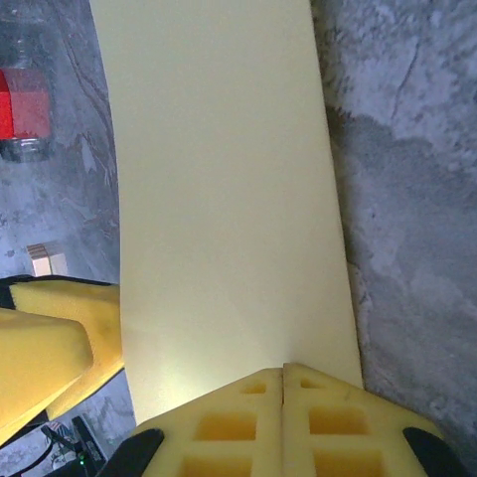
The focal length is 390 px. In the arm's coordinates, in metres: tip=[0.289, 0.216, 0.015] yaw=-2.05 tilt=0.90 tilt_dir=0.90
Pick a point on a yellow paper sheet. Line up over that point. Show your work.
Yellow paper sheet: at (235, 283)
Going straight down, the gripper lands at: (295, 379)
Error right in the image ≈ -0.017 m
Error up in the image ≈ 0.022 m
Image right, in the arm's axes = (cos(yaw), sin(yaw)) = (cos(-2.05), sin(-2.05)) = (-0.461, -0.887)
Image up, in the arm's axes = (-sin(yaw), cos(yaw)) = (0.887, -0.461)
Move = error right · image right + error up · image up = -0.017 · (-0.461, -0.887) + 0.022 · (0.887, -0.461) = (0.027, 0.005) m
Goal = tip + move = (0.289, 0.216) + (0.027, 0.005) = (0.316, 0.221) m
Length of the move = √(0.027² + 0.005²) = 0.027 m
Lined up to begin with (within 0.02 m)? 0.027 ≥ 0.02, so no
